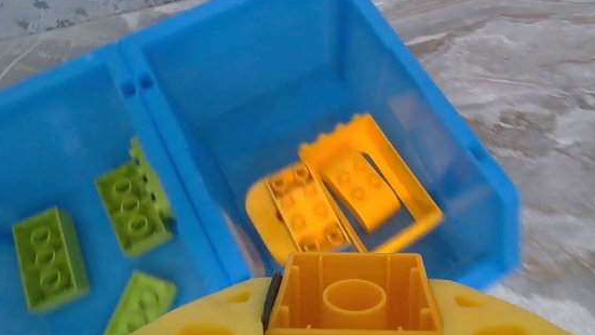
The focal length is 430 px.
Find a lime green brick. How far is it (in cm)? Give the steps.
Location: (49, 251)
Endpoints: (40, 213), (60, 305)
Size in the image = √((60 − 40)² + (305 − 213)²) = 94 px
Real size ≈ 6.6 cm
Depth = focal length × real size ÷ size in the image = 430 × 6.6 ÷ 94 = 30.2 cm
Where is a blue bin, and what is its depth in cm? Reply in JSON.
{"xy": [243, 77], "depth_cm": 33.3}
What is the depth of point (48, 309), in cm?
28.8
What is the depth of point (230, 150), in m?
0.34
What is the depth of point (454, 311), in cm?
7.4
